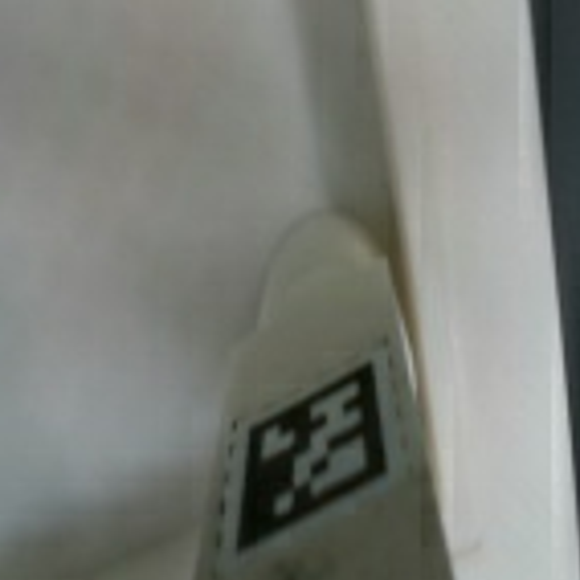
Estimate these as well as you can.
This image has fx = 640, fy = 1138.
Checking: how far is the point at (414, 443) from my camera right now? Report lengths in inches. A rough figure will do. Just the number. 3
Any idea how far the point at (140, 533) is from the point at (328, 381)? Report lengths in inches. A rough figure will do. Just the number. 3
Is the point at (140, 533) further away from the camera than the point at (496, 369)? Reply YES or NO. YES.
How far back from the lens is the point at (210, 46)? Report lengths in inches. A rough figure will do. Just the number. 6
Estimate depth: the point at (328, 381). Report lengths in inches. A rough figure will do. Just the number. 4
For this image, determine the depth of the point at (51, 479). Report lengths in inches. A rough figure will do. Just the number. 6
Please report the distance between the lens and the point at (112, 410). Report lengths in inches. A rough figure will do. Just the number. 6
How long would a straight line from the point at (112, 410) to the point at (210, 46) be? Report lengths in inches. A rough figure will do. Just the number. 2
